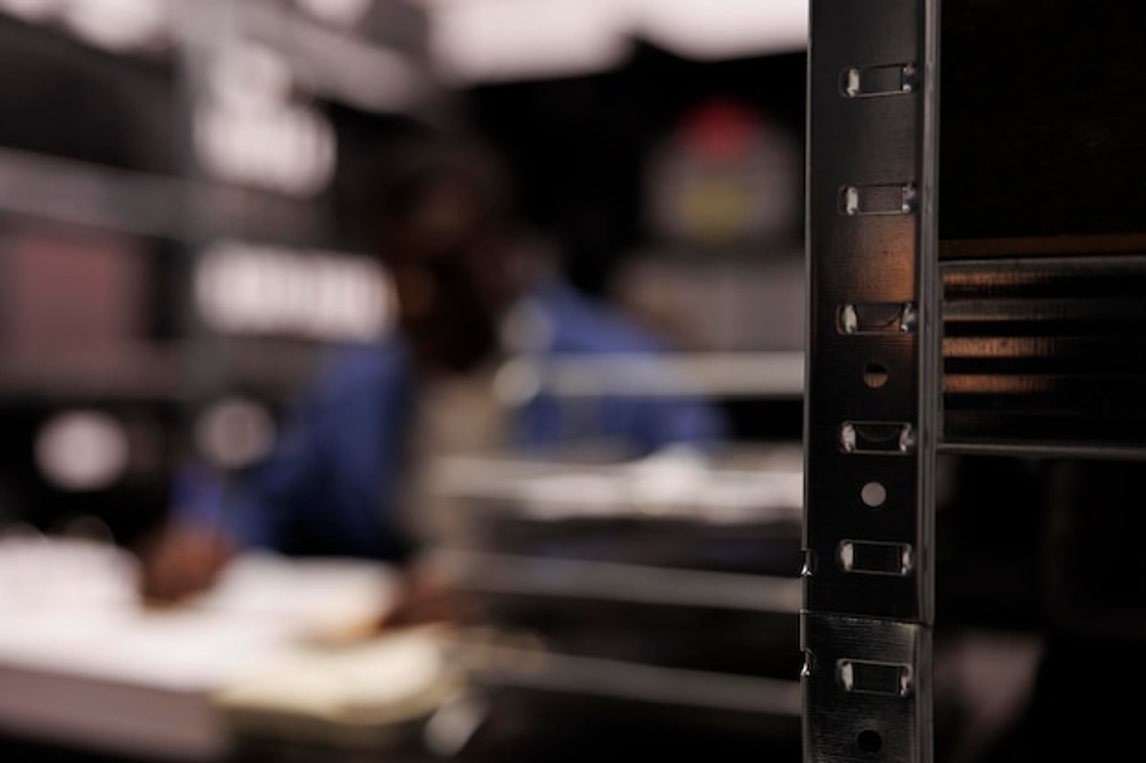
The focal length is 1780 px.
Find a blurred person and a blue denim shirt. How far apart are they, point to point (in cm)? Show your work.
Blurred person: pixel (423, 385), depth ≈ 241.4 cm
Blue denim shirt: pixel (378, 416), depth ≈ 245.9 cm
Difference in the image plane ≈ 7.9 cm
Depth difference = 245.9 − 241.4 = 4.5 cm
Straight-line distance = √(difference in the image plane² + depth difference²) = √(7.9² + 4.5²) = 9.1 cm
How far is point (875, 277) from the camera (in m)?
1.127
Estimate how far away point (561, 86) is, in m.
3.595
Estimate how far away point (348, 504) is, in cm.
248.3
